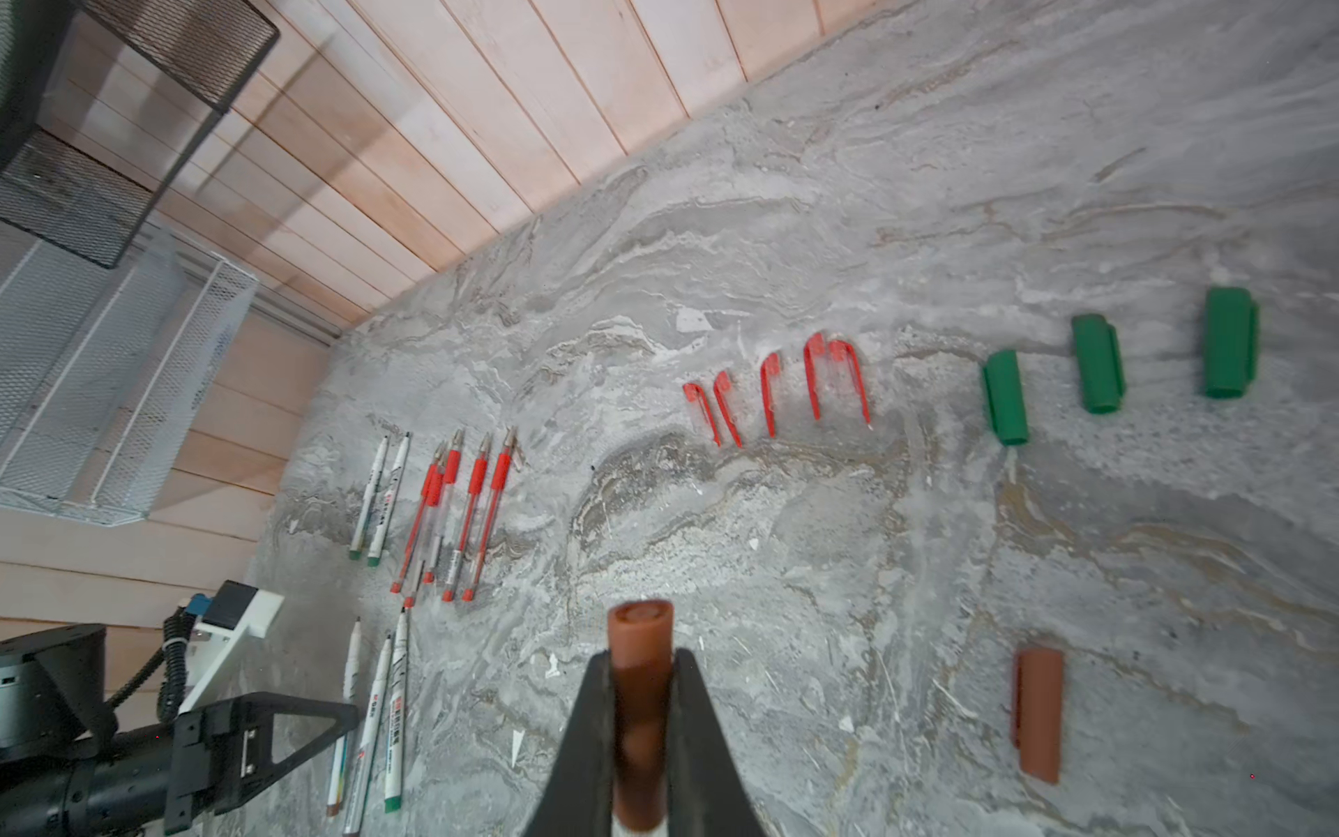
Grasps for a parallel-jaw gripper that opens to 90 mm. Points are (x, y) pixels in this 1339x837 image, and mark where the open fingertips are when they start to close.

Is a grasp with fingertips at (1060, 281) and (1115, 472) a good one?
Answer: Yes

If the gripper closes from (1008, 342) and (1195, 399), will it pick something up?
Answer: No

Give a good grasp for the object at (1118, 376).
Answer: [[1081, 301], [1103, 440]]

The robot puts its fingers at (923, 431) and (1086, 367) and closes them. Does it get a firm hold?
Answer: No

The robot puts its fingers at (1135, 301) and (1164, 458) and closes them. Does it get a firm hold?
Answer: No

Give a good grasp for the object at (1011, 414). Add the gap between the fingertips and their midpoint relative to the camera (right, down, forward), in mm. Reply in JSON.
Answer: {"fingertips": [[959, 396], [1050, 399]], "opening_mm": 34, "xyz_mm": [173, -6, 220]}

